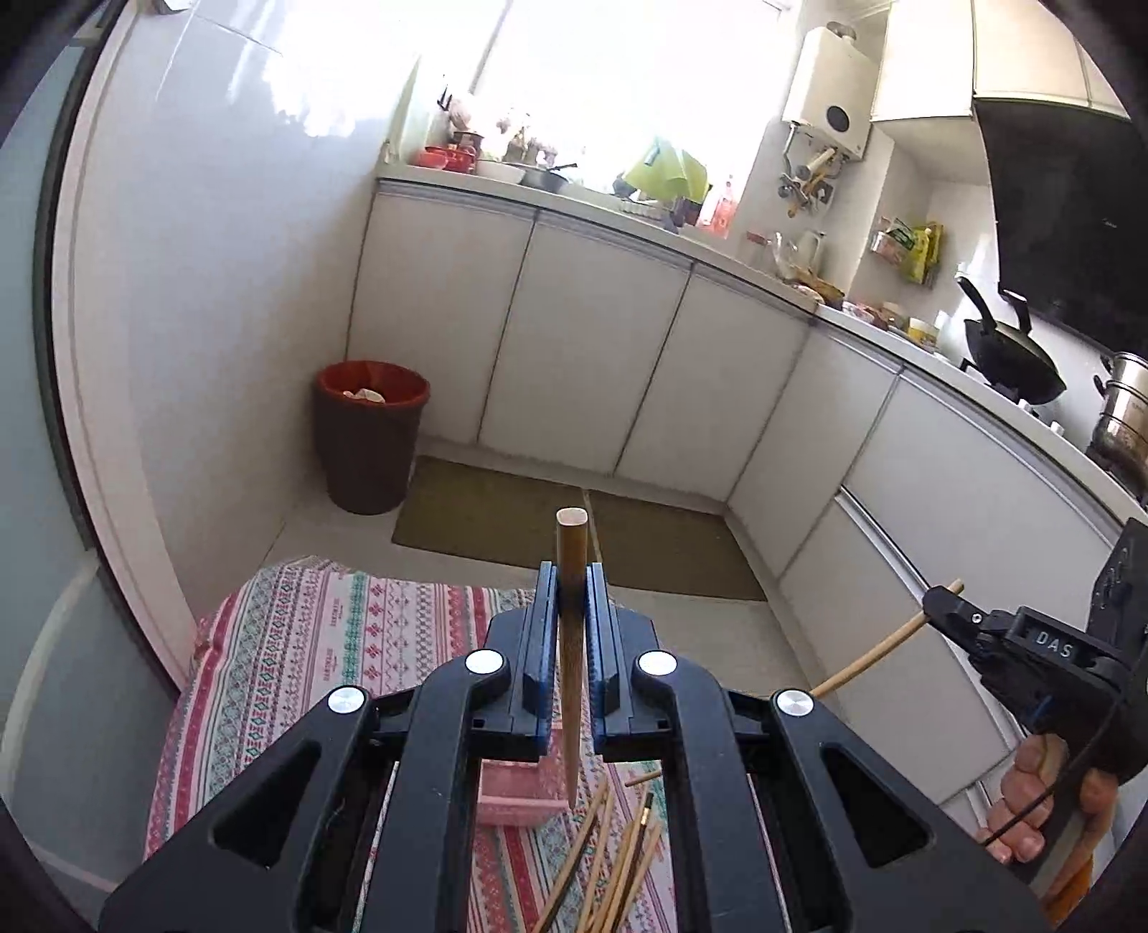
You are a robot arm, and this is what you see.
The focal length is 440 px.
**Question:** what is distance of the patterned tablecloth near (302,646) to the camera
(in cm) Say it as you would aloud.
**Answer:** thirty-nine centimetres

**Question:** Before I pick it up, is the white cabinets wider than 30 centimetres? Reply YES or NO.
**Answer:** YES

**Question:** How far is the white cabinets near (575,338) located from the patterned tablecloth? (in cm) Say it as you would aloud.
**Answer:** ninety-one centimetres

